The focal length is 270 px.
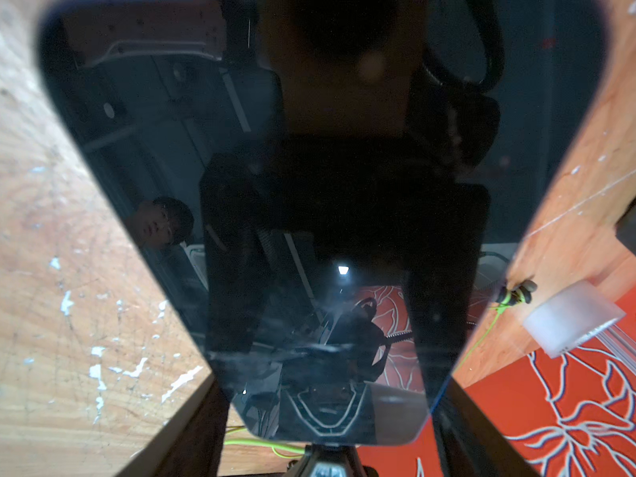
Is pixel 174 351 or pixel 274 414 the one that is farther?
pixel 174 351

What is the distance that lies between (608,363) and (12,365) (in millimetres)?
939

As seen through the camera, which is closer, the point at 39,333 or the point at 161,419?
the point at 39,333

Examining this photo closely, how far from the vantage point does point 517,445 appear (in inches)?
22.62

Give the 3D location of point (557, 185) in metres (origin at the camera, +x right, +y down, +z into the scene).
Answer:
(0.142, -0.029, 0.154)

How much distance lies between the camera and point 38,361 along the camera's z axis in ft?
0.362

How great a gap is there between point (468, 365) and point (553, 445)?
34.9 centimetres

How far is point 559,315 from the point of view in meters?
0.309

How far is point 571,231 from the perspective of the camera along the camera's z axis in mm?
209

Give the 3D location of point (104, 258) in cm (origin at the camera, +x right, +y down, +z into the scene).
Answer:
(-7.0, 0.6, 8.9)

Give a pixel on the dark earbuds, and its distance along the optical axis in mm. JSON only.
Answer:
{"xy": [516, 290], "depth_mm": 246}

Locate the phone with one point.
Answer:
(343, 206)

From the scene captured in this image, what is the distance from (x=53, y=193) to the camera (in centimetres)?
7.1

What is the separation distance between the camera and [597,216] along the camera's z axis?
0.674 feet

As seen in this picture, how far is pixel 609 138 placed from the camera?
0.459ft

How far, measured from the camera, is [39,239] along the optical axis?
7.8cm

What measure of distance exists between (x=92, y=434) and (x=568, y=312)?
44.8 cm

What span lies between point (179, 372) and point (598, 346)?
882mm

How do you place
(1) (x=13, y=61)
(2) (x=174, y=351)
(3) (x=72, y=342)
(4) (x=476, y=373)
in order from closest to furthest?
(1) (x=13, y=61)
(3) (x=72, y=342)
(2) (x=174, y=351)
(4) (x=476, y=373)
